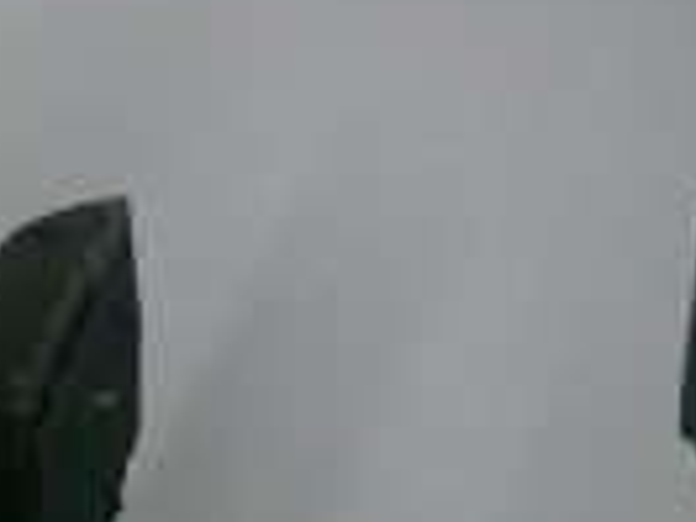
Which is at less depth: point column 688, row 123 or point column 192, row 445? point column 192, row 445
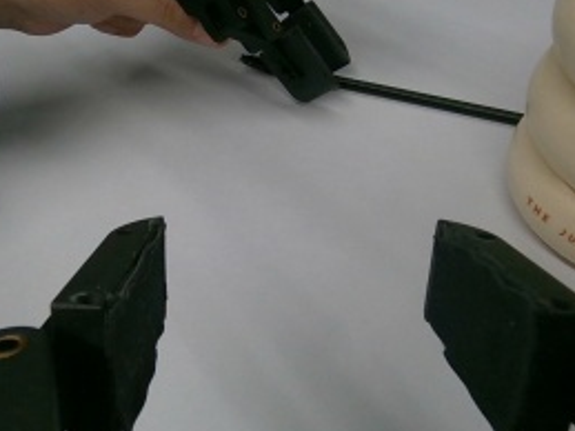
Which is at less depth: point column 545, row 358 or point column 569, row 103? point column 545, row 358
